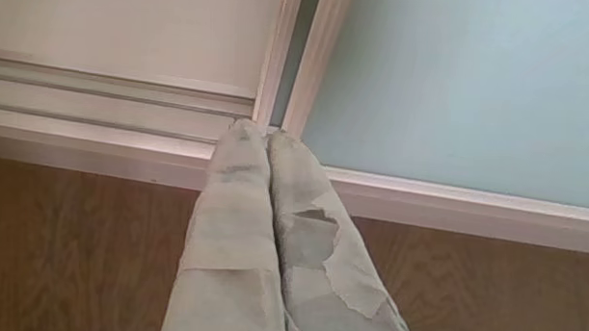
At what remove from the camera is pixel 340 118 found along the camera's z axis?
66.0 cm

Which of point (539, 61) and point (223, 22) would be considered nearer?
point (539, 61)

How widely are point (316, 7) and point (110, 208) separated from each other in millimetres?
349

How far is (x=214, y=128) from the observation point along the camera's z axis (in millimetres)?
714

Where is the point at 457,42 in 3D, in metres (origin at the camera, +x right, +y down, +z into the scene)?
(0.133, -0.103, 0.549)

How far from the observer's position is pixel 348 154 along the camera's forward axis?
728 millimetres

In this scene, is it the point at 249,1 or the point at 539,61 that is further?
the point at 249,1

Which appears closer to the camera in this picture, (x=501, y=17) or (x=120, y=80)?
(x=501, y=17)

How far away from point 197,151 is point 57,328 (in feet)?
0.82

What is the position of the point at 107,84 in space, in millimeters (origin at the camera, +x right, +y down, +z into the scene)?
(-225, -97, 721)

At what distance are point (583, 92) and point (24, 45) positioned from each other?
0.60 m

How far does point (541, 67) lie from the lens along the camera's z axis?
57.5cm

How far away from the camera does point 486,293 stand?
79.0 cm

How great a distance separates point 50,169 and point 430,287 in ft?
1.59

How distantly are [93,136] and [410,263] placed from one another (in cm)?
41.3

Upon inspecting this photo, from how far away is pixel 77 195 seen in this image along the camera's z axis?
28.15 inches

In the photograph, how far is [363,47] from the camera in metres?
0.55

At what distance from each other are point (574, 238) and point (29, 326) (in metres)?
0.68

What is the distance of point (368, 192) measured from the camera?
78.5 centimetres

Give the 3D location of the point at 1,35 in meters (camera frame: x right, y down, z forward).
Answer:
(-0.357, -0.160, 0.716)

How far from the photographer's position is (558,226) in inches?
33.01
